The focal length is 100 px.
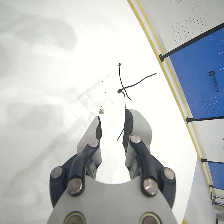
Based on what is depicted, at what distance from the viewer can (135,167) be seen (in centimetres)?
7.3

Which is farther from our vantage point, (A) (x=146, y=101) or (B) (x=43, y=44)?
(A) (x=146, y=101)

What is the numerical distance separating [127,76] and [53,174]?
10.67 inches

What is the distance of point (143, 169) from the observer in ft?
0.21

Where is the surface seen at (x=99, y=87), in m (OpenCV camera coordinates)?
(-0.029, -0.052, 0.227)

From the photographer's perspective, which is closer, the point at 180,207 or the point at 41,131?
the point at 41,131

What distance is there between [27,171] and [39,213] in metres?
0.06

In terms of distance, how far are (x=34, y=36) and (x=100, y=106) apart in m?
0.17

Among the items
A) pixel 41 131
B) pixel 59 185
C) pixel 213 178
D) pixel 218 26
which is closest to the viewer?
pixel 59 185

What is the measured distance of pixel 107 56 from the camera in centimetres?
25.3

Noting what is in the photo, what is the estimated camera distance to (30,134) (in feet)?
0.49

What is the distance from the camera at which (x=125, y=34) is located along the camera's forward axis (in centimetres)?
30.9

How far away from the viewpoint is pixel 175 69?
1.80 metres

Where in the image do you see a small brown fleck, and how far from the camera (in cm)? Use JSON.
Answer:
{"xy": [101, 111], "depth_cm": 22.3}

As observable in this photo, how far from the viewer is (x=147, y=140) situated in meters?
0.09

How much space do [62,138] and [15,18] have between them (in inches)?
8.30

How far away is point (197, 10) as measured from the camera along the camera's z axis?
1.12 meters

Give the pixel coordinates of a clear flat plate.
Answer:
[94, 100]

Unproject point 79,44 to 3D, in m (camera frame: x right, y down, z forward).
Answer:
(-0.070, -0.140, 0.211)
